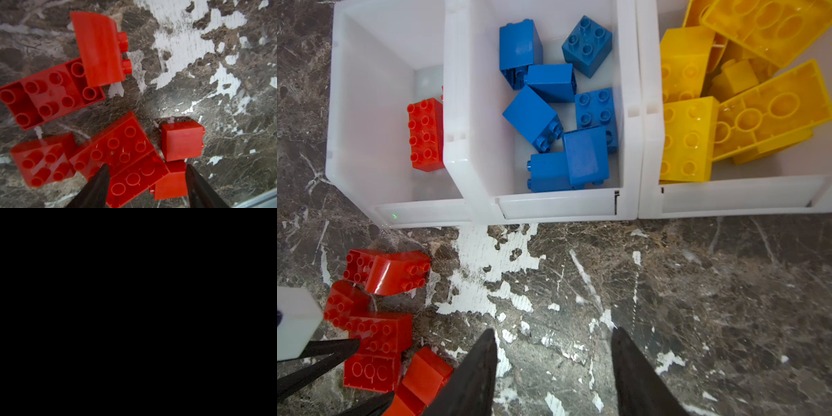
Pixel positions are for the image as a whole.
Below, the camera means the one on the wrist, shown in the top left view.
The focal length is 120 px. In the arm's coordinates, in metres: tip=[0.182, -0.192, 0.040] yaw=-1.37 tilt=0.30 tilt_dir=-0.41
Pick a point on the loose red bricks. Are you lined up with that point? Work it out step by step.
Loose red bricks: at (113, 150)
Where the gripper would land: (144, 157)
Error right in the picture ≈ -0.026 m
Error up in the picture ≈ 0.013 m
Picture right, in the arm's axes = (cos(yaw), sin(yaw)) = (cos(-1.37), sin(-1.37)) = (0.199, -0.980)
Picture up, in the arm's axes = (-sin(yaw), cos(yaw)) = (0.980, 0.199)
Move = error right × picture right + error up × picture up = -0.026 × (0.199, -0.980) + 0.013 × (0.980, 0.199) = (0.008, 0.028) m
Target = tip + move = (0.182, -0.192) + (0.008, 0.028) = (0.190, -0.164) m
Length of the move = √(0.008² + 0.028²) = 0.029 m
Lined up (within 0.02 m)? 0.029 ≥ 0.02, so no
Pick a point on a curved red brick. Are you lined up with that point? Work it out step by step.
Curved red brick: at (97, 48)
Where the gripper would land: (144, 157)
Error right in the picture ≈ -0.027 m
Error up in the picture ≈ 0.082 m
Picture right, in the arm's axes = (cos(yaw), sin(yaw)) = (cos(-1.37), sin(-1.37)) = (0.199, -0.980)
Picture up, in the arm's axes = (-sin(yaw), cos(yaw)) = (0.980, 0.199)
Move = error right × picture right + error up × picture up = -0.027 × (0.199, -0.980) + 0.082 × (0.980, 0.199) = (0.075, 0.043) m
Target = tip + move = (0.182, -0.192) + (0.075, 0.043) = (0.257, -0.149) m
Length of the move = √(0.075² + 0.043²) = 0.086 m
Lined up (within 0.02 m)? 0.086 ≥ 0.02, so no
